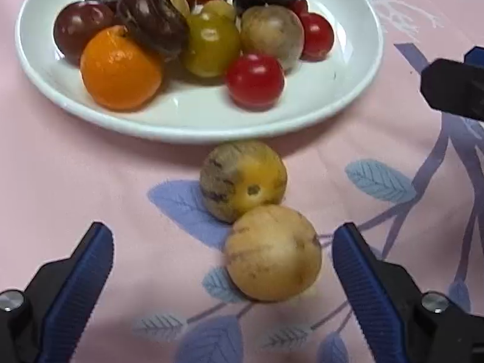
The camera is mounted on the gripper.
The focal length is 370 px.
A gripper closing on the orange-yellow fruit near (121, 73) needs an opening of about 4.6 centimeters.
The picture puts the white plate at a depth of 21.2 centimeters.
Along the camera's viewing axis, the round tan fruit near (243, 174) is 16.2 centimeters out.
